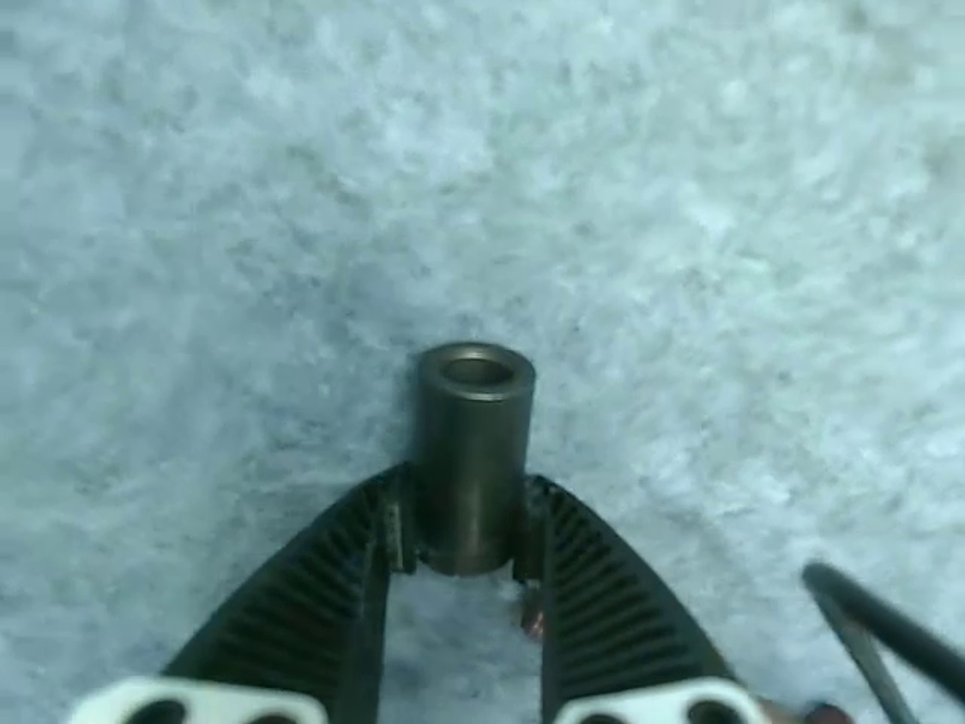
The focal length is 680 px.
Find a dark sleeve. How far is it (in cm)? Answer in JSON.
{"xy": [475, 438], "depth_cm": 9.8}
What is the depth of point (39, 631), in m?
0.135
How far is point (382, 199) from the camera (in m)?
0.099
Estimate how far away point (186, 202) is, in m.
0.100
